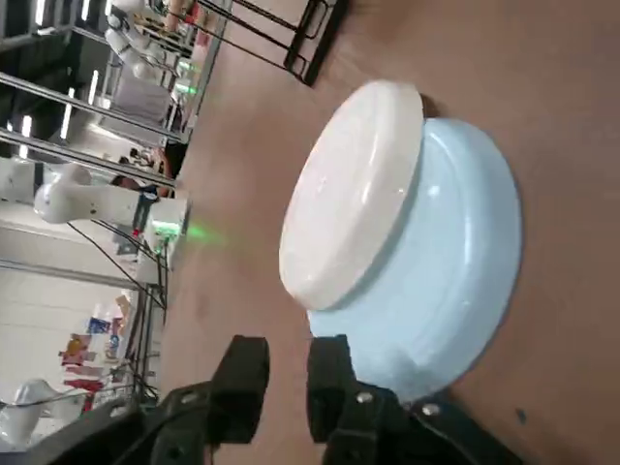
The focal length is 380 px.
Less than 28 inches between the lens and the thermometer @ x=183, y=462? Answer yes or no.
I can't answer that: there isn't a thermometer in the photo.

depth of the spot at x=534, y=375
No need to be exact.
approx. 6 inches

Tell me the distance from the viewpoint to the spot at x=17, y=301. No need to be exact.
approx. 173 inches

